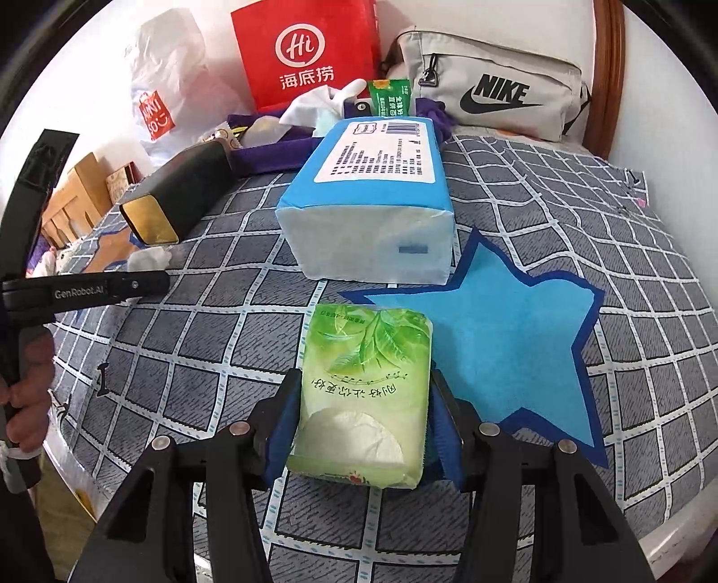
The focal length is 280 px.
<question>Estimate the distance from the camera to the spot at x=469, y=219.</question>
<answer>0.193 metres</answer>
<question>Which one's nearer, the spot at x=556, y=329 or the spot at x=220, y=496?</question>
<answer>The spot at x=220, y=496</answer>
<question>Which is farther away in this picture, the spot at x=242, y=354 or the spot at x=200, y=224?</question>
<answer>The spot at x=200, y=224</answer>
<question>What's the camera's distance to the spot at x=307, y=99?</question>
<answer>0.287 metres</answer>
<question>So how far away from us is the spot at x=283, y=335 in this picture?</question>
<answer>0.144 metres</answer>
